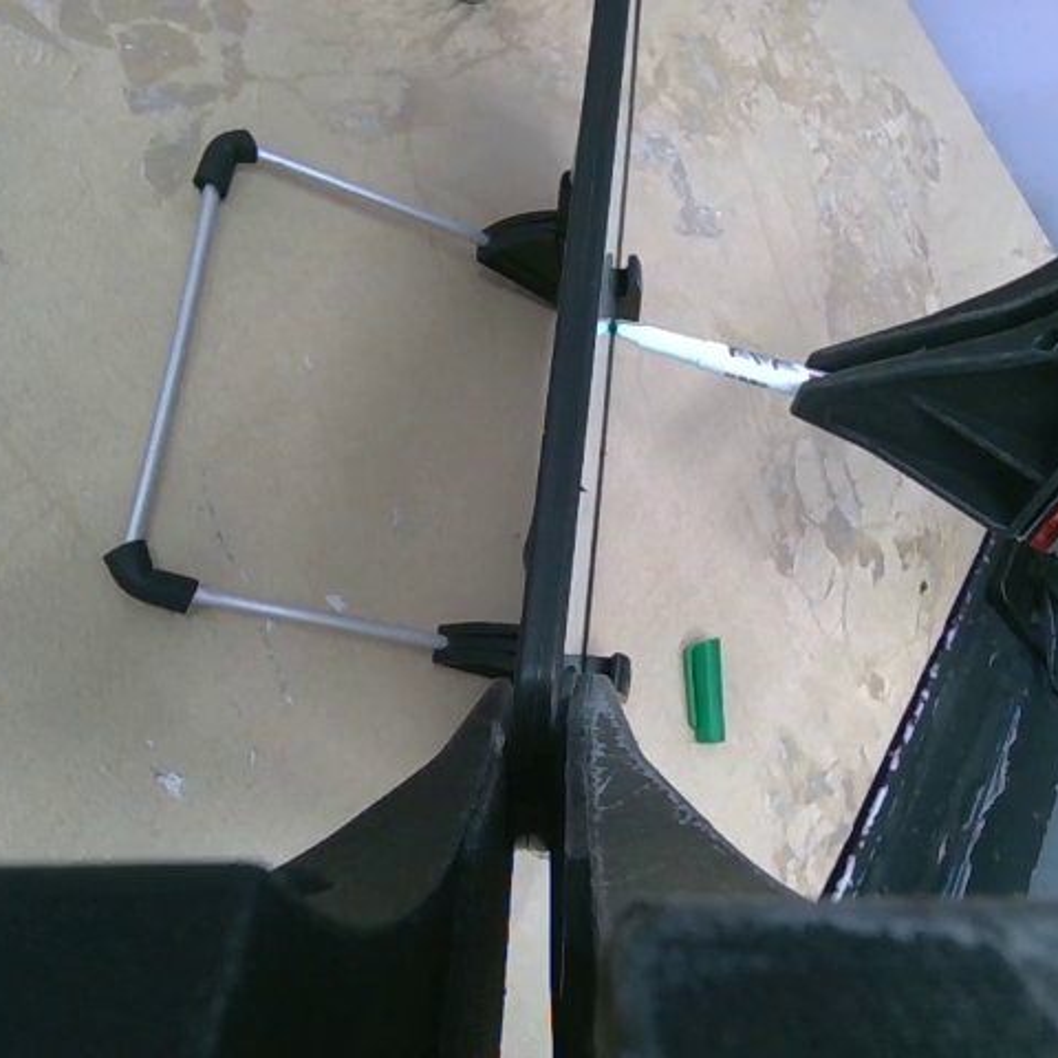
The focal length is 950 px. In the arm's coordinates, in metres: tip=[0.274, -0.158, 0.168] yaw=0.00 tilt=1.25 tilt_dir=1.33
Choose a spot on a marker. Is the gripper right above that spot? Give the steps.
Marker: pixel (750, 362)
Going straight down, the gripper lands at: (258, 777)
Gap right in the image ~ 0.120 m
Gap up in the image ~ 0.134 m
Image right, in the arm's axes = (cos(yaw), sin(yaw)) = (cos(0.00), sin(0.00)) = (1.000, 0.000)
Image up, in the arm's axes = (-sin(yaw), cos(yaw)) = (0.000, 1.000)
Move = gap right * image right + gap up * image up = 0.120 * (1.000, 0.000) + 0.134 * (0.000, 1.000) = (0.120, 0.134) m
Target = tip + move = (0.274, -0.158) + (0.120, 0.134) = (0.394, -0.024) m
Length of the move = sqrt(0.120**2 + 0.134**2) = 0.180 m
Lined up (within 0.02 m)? 0.180 >= 0.02, so no
